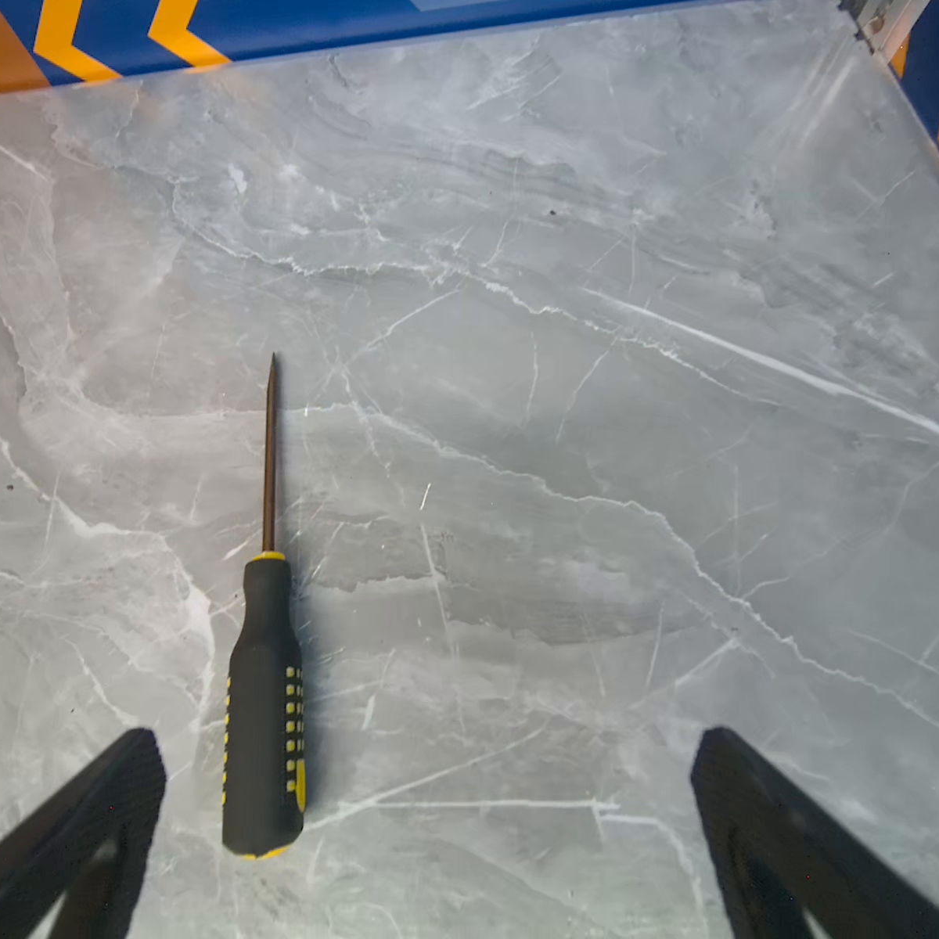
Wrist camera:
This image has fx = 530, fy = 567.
<question>In a straight line, how far is the screwdriver from the fingertips, in cm? Roughly is fine. Return JSON.</question>
<answer>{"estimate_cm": 11}</answer>
